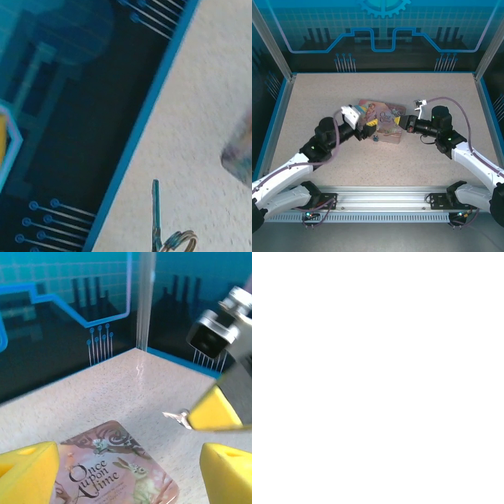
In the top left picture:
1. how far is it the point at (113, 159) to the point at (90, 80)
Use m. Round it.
0.18 meters
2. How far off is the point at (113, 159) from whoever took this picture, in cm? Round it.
81 centimeters
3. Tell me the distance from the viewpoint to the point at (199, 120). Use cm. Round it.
56 centimeters
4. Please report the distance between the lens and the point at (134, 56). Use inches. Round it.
31 inches
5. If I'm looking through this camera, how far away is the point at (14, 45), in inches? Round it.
28 inches
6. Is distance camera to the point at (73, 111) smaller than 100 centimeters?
yes
